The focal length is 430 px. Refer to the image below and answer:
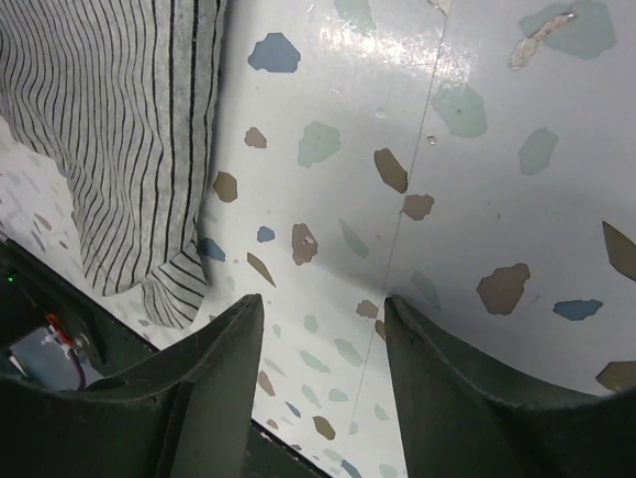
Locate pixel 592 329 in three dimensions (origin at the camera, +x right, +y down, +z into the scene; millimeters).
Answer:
(72, 24, 111)

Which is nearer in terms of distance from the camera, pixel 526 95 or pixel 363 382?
pixel 526 95

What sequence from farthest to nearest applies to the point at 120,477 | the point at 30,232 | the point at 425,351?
1. the point at 30,232
2. the point at 425,351
3. the point at 120,477

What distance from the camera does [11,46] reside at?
207mm

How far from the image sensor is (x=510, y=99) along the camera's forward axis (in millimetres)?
95

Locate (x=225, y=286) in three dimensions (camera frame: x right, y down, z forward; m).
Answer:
(-0.045, 0.023, 0.213)

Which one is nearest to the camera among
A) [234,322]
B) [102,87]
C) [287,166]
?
[234,322]

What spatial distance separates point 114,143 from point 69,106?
3.3 centimetres

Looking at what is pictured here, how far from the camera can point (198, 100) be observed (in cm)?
14.8

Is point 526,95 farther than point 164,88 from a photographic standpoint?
No

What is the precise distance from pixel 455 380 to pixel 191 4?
124 mm

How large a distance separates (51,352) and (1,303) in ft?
0.580

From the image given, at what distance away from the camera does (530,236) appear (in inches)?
4.26

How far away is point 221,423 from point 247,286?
0.367 ft

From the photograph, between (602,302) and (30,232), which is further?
(30,232)

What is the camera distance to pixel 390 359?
136 mm

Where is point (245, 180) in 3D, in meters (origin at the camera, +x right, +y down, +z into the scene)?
(-0.027, -0.022, 0.163)

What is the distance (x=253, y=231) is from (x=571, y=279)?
11.5 cm

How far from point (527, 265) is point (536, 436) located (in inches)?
2.91

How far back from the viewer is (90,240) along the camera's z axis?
0.261m

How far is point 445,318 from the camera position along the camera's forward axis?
13.9 cm

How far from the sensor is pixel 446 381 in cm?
7.4

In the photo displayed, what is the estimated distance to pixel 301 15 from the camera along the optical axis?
11.5 cm
